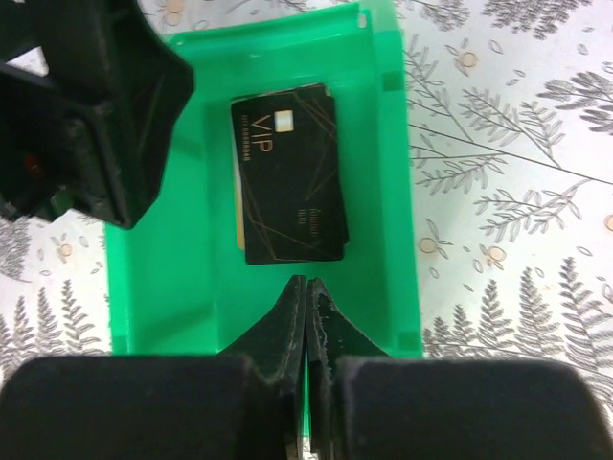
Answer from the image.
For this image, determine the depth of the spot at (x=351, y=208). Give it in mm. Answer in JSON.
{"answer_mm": 217}
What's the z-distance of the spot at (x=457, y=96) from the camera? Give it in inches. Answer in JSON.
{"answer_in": 8.3}
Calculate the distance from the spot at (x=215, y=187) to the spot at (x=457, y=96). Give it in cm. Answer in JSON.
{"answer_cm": 13.8}
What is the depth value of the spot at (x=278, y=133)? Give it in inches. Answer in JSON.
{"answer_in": 8.7}
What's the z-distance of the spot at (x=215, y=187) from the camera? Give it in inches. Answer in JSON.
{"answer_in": 9.2}
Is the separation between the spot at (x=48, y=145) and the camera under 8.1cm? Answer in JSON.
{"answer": false}
